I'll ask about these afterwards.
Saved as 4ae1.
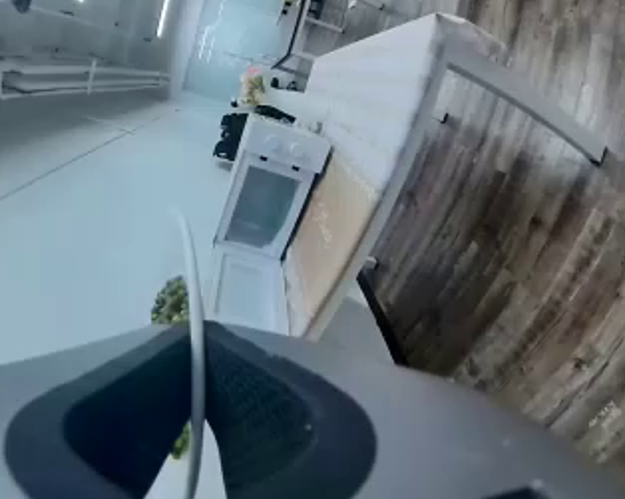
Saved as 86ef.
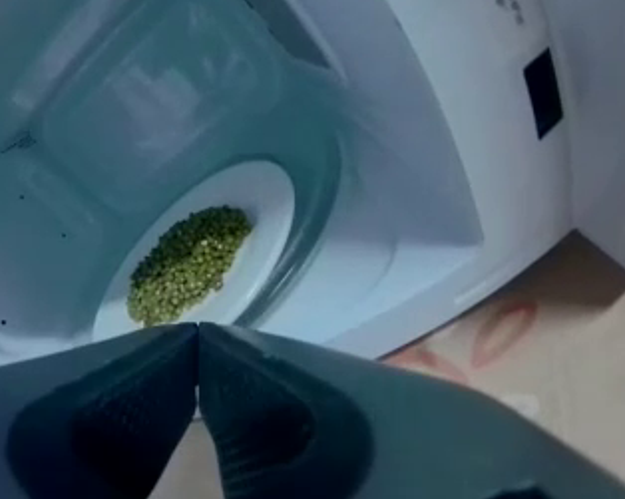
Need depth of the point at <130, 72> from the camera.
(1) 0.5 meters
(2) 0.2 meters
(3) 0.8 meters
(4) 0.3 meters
2
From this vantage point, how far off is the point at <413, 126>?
0.1 meters
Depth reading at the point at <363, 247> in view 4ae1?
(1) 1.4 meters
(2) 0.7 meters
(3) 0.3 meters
2
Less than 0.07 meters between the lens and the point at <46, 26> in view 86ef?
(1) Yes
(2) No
2
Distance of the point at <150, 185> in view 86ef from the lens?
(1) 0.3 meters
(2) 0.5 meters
1
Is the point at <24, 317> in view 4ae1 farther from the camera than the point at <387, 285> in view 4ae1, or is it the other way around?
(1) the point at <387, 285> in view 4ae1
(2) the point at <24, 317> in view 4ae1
1
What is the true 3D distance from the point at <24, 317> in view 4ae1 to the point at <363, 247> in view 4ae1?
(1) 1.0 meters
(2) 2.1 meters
1
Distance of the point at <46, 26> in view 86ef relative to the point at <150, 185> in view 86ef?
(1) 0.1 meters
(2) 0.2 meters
2
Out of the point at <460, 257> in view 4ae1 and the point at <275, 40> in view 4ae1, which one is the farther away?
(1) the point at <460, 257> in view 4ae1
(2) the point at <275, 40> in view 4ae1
2
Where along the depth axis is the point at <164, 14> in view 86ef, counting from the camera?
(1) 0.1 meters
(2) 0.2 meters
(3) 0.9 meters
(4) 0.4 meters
2
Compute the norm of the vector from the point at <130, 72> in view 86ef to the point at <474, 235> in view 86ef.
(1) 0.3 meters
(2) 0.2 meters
1
